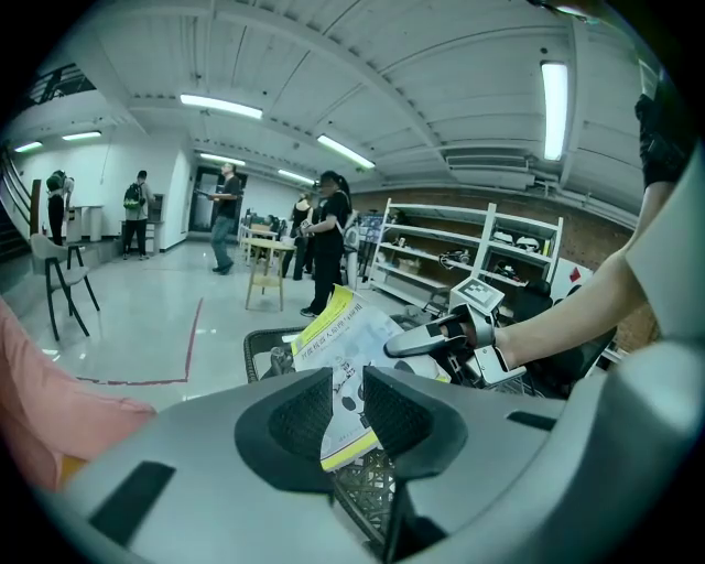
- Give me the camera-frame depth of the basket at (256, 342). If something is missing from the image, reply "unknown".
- Approximately 0.34 m.
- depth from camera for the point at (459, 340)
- Approximately 0.19 m.
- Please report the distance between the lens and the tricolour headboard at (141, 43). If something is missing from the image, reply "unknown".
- unknown
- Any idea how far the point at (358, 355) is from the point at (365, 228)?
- Approximately 4.11 m.
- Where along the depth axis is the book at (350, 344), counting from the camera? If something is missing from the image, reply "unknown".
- Approximately 0.26 m.
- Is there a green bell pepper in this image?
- No.
